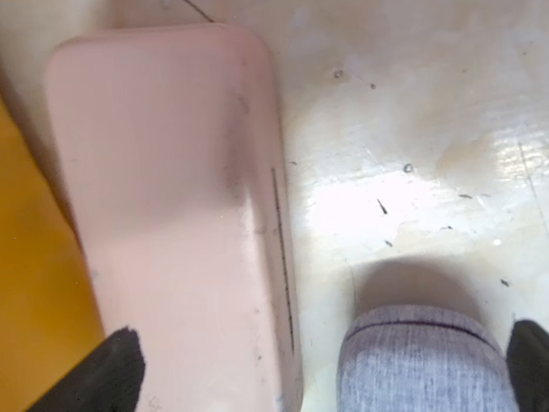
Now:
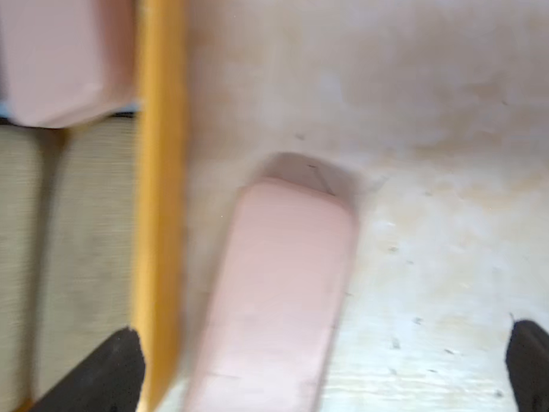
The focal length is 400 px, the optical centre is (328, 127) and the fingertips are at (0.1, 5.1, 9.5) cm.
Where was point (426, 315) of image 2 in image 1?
[418, 157]
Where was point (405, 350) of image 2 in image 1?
[398, 214]
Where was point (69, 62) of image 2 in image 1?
out of view
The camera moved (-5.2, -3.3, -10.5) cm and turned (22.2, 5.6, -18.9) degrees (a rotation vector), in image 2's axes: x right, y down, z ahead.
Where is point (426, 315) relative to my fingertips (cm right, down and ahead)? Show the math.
Match in image 1: (418, 157)
Lens distortion: small
Without the rotation = (418, 157) rotated by (-22.2, -5.6, 18.9) degrees = (343, 347)
Disparity in x = 343 - 426 = -83 px
Pixels from centre = 343 - 328 = 15 px
Depth = (focal length · move right - pixels from centre · move ahead) / disparity = (400 · (-5.2) - 15 · (-10.5)) / (-83) = (-2080 - (-157.5)) / (-83) = -1922.5 / (-83) = 23.2 cm
Right of the camera ≈ 5.6 cm
Down from the camera ≈ 10.1 cm
From the fingertips = (right, down, depth) - fingertips = (5.6, 10.1, 23.2) - (0.1, 5.1, 9.5) = (5.5, 5.0, 13.7) cm
Between the fingers? no
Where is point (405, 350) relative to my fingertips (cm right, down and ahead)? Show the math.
Match in image 1: (398, 214)
Lens distortion: small
Without the rotation = (398, 214) rotated by (-22.2, -5.6, 18.9) degrees = (302, 413)
Disparity in x = 302 - 405 = -103 px
Pixels from centre = 302 - 328 = -26 px
Depth = (focal length · move right - pixels from centre · move ahead) / disparity = (400 · (-5.2) - (-26) · (-10.5)) / (-103) = (-2080 - 273) / (-103) = -2353 / (-103) = 22.8 cm
Right of the camera ≈ 4.4 cm
Down from the camera ≈ 11.8 cm
From the fingertips = (right, down, depth) - fingertips = (4.4, 11.8, 22.8) - (0.1, 5.1, 9.5) = (4.3, 6.7, 13.3) cm
Between the fingers? no
